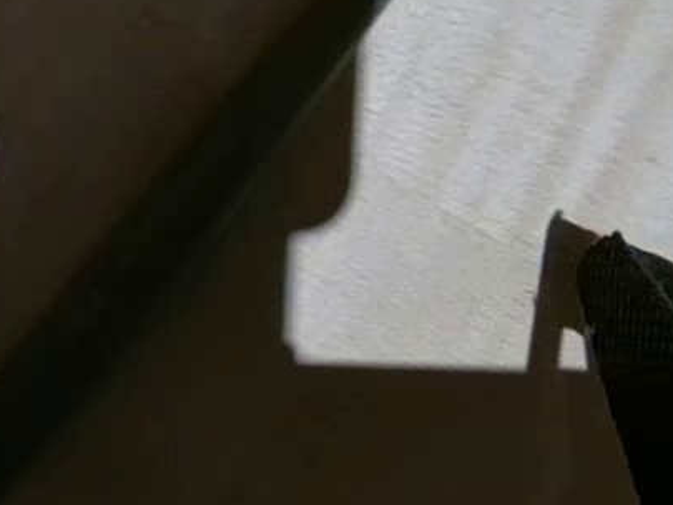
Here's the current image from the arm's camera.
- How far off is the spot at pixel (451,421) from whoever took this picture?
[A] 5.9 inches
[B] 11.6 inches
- [A] 5.9 inches
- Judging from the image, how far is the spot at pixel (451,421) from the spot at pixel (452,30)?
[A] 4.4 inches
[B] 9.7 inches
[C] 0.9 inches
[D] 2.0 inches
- [D] 2.0 inches
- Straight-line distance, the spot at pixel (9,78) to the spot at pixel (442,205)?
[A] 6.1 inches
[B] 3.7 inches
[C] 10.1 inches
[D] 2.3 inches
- [D] 2.3 inches
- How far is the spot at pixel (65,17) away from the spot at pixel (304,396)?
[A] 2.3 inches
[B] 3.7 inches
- [A] 2.3 inches
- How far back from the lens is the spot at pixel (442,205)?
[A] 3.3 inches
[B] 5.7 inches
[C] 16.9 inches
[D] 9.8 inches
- [B] 5.7 inches
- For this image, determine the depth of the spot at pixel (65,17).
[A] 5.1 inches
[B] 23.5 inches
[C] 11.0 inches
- [A] 5.1 inches
